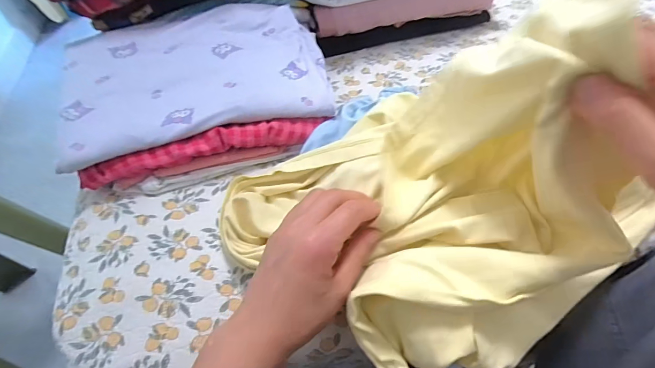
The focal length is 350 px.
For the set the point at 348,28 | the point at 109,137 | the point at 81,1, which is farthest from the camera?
the point at 348,28

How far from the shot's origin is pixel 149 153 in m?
0.375

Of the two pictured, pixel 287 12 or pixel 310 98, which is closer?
pixel 310 98

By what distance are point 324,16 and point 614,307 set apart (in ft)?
1.677

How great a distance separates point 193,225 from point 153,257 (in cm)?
4.6

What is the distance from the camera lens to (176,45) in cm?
45.0

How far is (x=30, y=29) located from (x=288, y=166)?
1.887 metres

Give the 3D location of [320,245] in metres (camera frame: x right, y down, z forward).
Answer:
(-0.005, 0.041, 0.238)

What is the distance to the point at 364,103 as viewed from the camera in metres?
0.446

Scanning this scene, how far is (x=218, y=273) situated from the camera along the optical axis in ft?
1.089

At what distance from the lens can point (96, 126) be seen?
1.242ft

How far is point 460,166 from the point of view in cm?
29.0

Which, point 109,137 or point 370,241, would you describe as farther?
point 109,137

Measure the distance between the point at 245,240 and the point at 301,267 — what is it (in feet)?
0.329

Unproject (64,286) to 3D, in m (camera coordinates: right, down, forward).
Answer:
(-0.244, 0.096, 0.336)

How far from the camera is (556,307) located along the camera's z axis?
0.299 meters

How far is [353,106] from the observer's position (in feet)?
1.440

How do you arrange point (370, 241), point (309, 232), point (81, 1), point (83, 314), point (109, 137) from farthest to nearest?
point (81, 1)
point (109, 137)
point (83, 314)
point (370, 241)
point (309, 232)

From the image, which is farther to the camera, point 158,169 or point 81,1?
point 81,1

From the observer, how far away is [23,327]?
78.4 centimetres

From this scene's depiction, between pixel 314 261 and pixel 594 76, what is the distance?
19.3 cm

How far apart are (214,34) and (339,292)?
1.232ft

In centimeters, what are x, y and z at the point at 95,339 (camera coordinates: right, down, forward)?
(-19.6, 13.1, 30.5)
